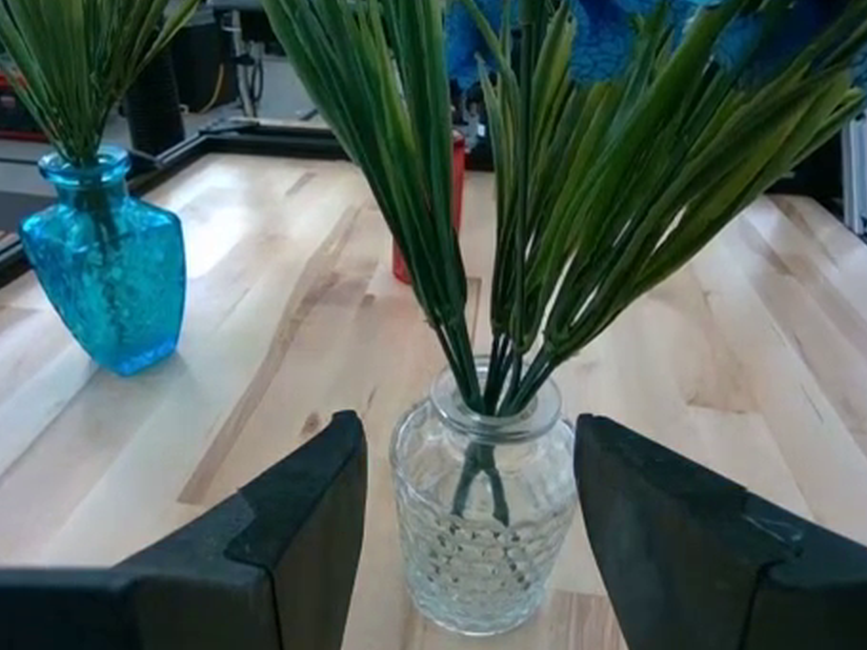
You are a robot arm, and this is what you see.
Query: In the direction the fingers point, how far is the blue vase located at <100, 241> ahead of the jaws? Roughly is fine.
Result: Roughly 9 in ahead of the tips.
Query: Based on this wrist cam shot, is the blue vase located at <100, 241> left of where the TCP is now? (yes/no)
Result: yes
